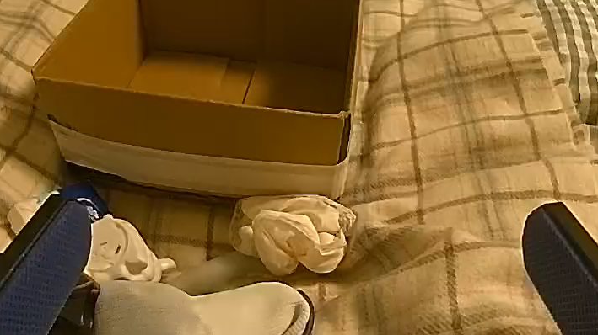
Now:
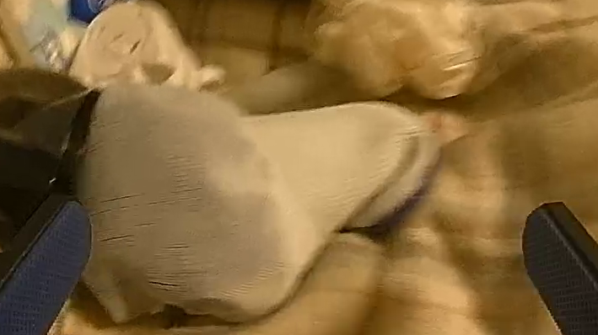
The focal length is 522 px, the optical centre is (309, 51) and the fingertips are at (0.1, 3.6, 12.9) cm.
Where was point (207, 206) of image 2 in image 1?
out of view
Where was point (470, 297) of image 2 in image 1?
out of view
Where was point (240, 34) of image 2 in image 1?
[184, 234]
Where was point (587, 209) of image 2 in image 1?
[407, 334]
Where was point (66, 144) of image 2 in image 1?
[82, 319]
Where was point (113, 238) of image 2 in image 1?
out of view
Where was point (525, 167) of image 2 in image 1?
[371, 314]
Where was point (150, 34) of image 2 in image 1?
[127, 240]
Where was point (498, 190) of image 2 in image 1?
[354, 329]
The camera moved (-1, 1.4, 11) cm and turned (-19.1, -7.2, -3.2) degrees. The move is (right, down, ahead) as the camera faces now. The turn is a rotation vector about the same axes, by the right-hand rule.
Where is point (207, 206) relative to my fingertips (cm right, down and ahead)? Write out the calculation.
Same point in image 1: out of view, so can't triangulate
Depth by eye ≈ 13.2 cm
Right of the camera ≈ -2.7 cm
Down from the camera ≈ 4.1 cm
Offset = (right, down, depth) - fingertips = (-2.7, 4.1, 13.2) - (0.1, 3.6, 12.9) = (-2.8, 0.5, 0.3) cm
Between the fingers? maybe
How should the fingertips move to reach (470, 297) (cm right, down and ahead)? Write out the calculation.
Same point in image 1: out of view, so can't triangulate
Depth by eye ≈ 13.2 cm
Right of the camera ≈ 4.6 cm
Down from the camera ≈ 7.0 cm
Offset = (right, down, depth) - fingertips = (4.6, 7.0, 13.2) - (0.1, 3.6, 12.9) = (4.5, 3.4, 0.3) cm
Between the fingers? no
